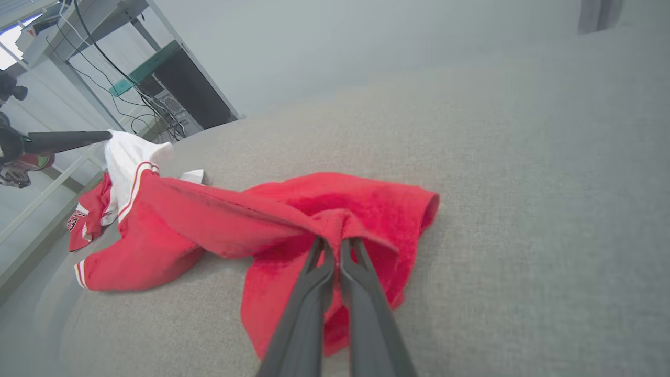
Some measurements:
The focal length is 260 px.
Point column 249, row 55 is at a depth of 742 millimeters.
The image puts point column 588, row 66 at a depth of 226 millimeters.
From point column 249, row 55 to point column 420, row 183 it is 751 millimeters.
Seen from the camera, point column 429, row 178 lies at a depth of 211 millimeters.
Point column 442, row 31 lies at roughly 544 millimeters from the camera.
